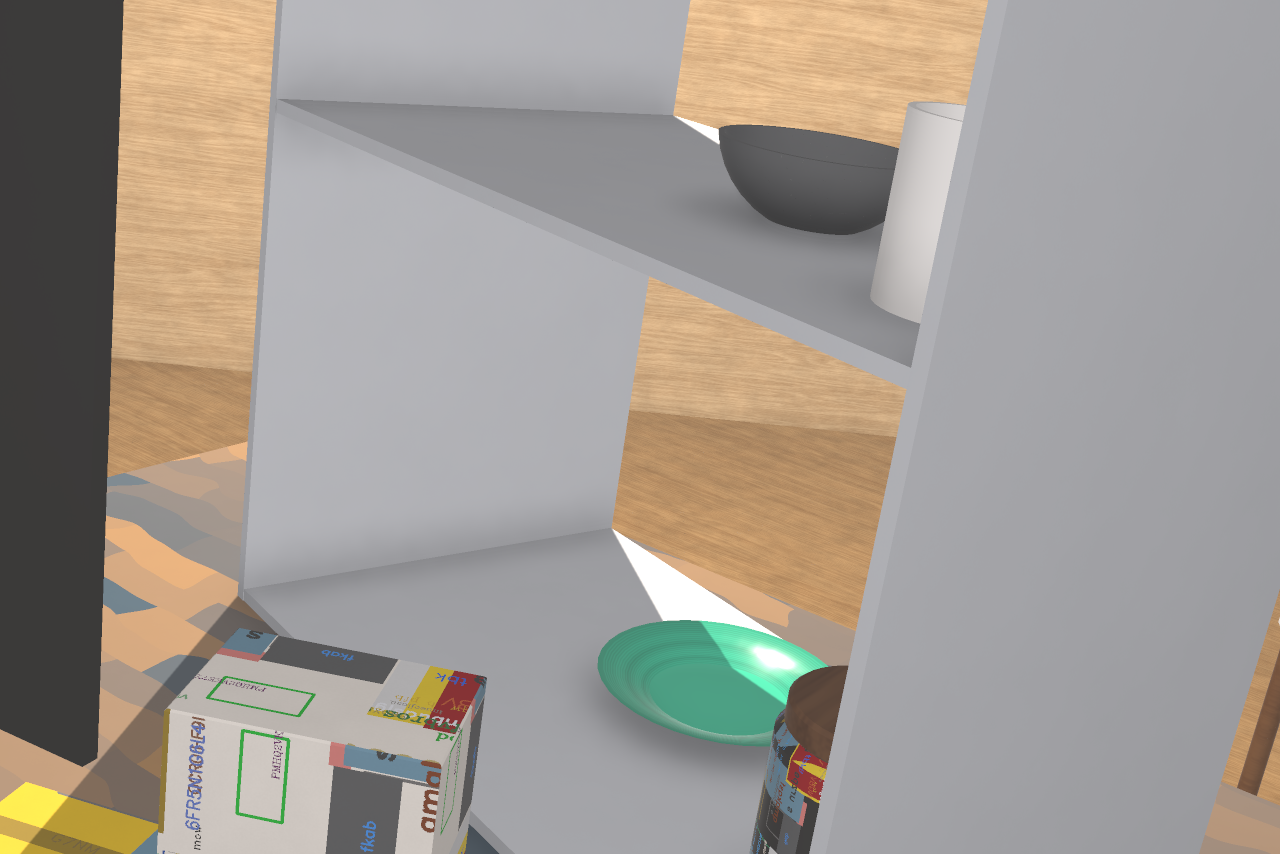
How far does the bowl at (807, 180) lie from the point of view of this shot in centimeters? Answer in JSON.
Answer: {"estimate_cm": 70.9}
Is the spot at (347, 630) farther from the camera than the spot at (57, 668), or is it the other way around? Answer in JSON.
Answer: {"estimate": "spot at (347, 630)"}
If you measured straight from the bowl at (807, 180) to the plate at (704, 678) with a ruler, what would you get in centimeters? Answer in JSON.
Answer: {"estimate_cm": 36.9}
Is the plate at (704, 678) nearer to the camera than the spot at (596, 393), or the other way round? Answer in JSON.
Answer: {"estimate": "plate at (704, 678)"}
Could you estimate how far the spot at (261, 54) is from the camera in centimeters? Answer in JSON.
Answer: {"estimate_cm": 359.6}
Estimate the camera's range to the spot at (937, 30). Report lengths in centimeters. Answer in JSON.
Answer: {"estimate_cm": 375.3}
depth from camera for the spot at (520, 63)
Report lengths in centimeters. Answer in JSON.
Answer: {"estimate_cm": 98.4}
Camera-to-spot at (302, 611) range in centimeters? Answer in JSON.
Answer: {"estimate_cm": 97.5}
